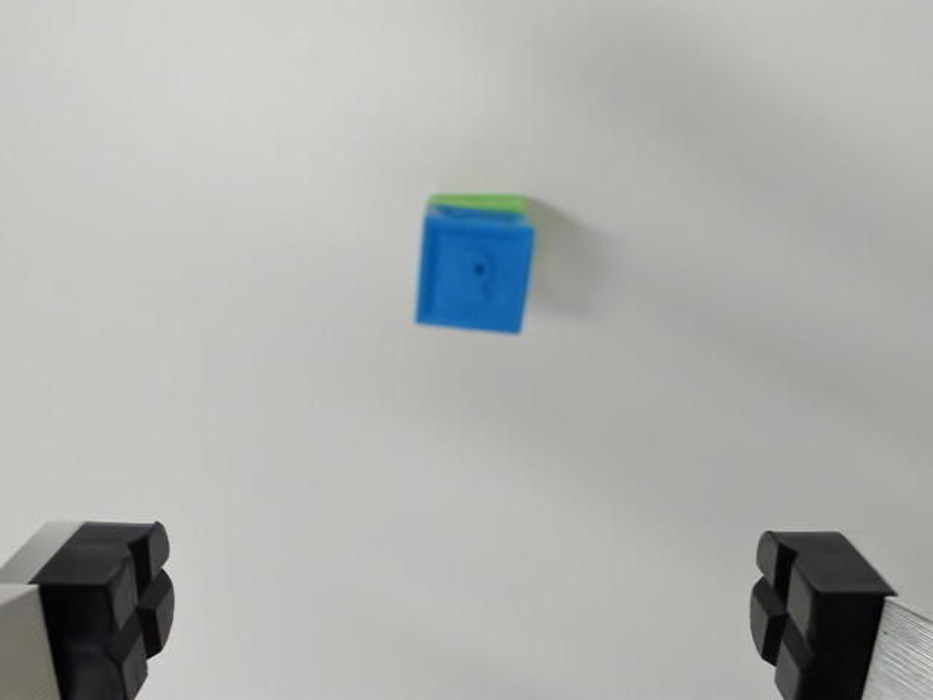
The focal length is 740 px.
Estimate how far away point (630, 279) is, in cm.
46.5
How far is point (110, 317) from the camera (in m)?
0.47
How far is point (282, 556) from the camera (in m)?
0.52
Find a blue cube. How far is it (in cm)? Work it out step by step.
Location: (474, 248)
Endpoints: (422, 263), (529, 273)
Size in pixels = sqrt((529 - 422)^2 + (273 - 263)^2) = 107 px
True size ≈ 5.2 cm
Depth = focal length * true size / size in pixels = 740 * 5.2 / 107 = 36.0 cm
